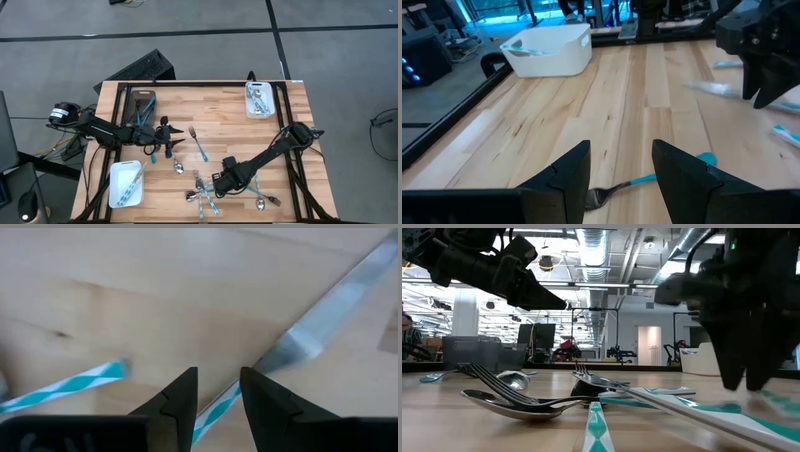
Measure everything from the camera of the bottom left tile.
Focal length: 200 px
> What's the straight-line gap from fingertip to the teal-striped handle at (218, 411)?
0.027m
